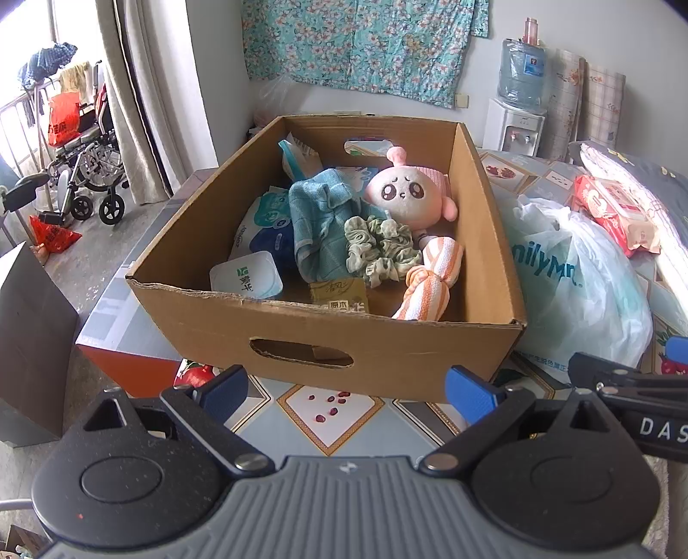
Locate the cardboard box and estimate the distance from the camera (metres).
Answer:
[344, 340], 0.205 metres

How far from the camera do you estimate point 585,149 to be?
56.2 cm

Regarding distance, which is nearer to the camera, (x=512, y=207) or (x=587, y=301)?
(x=587, y=301)

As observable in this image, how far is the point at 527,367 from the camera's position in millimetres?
274

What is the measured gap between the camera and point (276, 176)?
44.6 cm

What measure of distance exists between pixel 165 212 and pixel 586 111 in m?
2.180

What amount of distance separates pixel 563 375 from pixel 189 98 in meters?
1.659

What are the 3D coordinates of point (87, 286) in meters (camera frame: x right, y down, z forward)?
(-1.183, -0.038, 1.106)

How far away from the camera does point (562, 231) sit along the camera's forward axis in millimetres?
270

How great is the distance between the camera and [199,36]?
99.4 cm

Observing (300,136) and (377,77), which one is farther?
(377,77)

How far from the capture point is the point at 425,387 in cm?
23.9

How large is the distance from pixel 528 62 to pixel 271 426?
1.868 meters

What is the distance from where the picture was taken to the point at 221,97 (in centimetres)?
134.1

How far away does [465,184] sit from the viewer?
0.342 m

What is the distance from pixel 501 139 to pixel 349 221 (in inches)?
65.26

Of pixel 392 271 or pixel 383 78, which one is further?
pixel 383 78

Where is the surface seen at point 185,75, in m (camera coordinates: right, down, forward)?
(-0.744, -1.007, 1.078)
